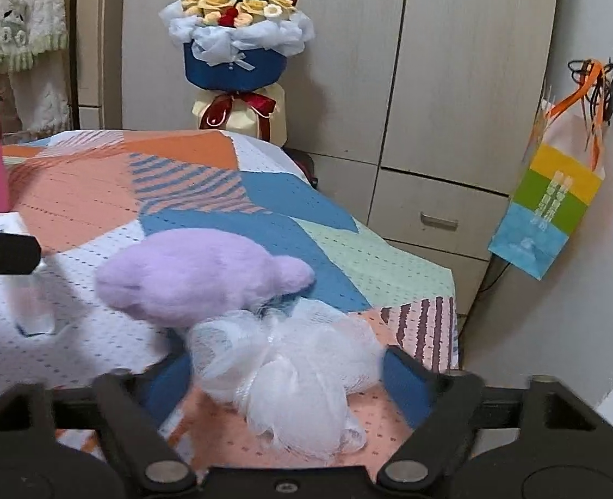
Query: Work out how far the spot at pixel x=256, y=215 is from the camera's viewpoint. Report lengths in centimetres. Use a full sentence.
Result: The range from the camera to the spot at pixel x=256, y=215 is 30.9 cm.
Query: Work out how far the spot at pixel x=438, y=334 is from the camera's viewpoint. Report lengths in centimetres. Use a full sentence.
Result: The range from the camera to the spot at pixel x=438, y=334 is 24.1 cm.
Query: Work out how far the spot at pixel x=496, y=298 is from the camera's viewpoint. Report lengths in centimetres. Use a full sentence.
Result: The range from the camera to the spot at pixel x=496, y=298 is 95.2 cm.
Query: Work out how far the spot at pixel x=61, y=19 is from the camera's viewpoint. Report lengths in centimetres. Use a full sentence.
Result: The range from the camera to the spot at pixel x=61, y=19 is 89.2 cm.
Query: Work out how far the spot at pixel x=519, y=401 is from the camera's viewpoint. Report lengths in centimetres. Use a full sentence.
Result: The range from the camera to the spot at pixel x=519, y=401 is 7.8 cm.
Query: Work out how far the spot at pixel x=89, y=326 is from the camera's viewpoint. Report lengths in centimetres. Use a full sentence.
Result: The range from the camera to the spot at pixel x=89, y=326 is 19.6 cm.
